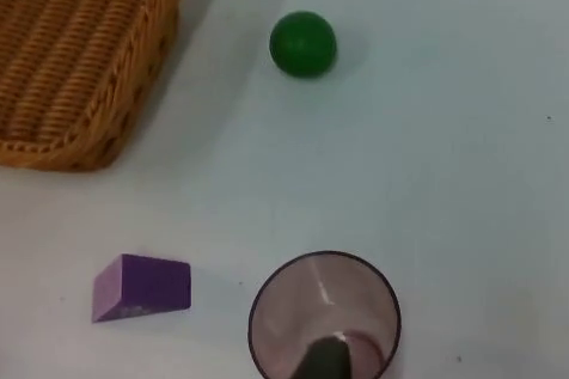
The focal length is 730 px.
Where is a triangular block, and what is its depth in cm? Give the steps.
Pixel: (141, 286)
Endpoints: (92, 290), (191, 278)
Size in the image = √((191 - 92)² + (290 - 278)²) = 100 px
Actual size ≈ 5.8 cm
Depth = focal length × actual size / size in the image = 730 × 5.8 / 100 = 42.3 cm
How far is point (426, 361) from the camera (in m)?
0.412
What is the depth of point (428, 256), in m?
0.440
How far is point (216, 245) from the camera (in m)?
0.453
